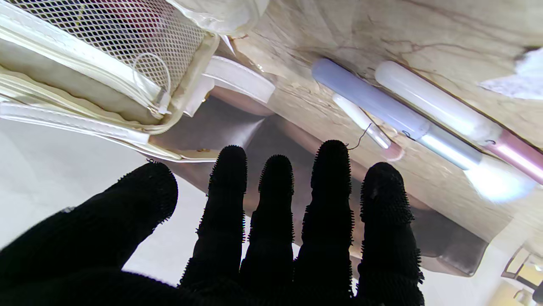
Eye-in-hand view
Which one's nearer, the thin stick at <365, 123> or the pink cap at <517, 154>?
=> pink cap
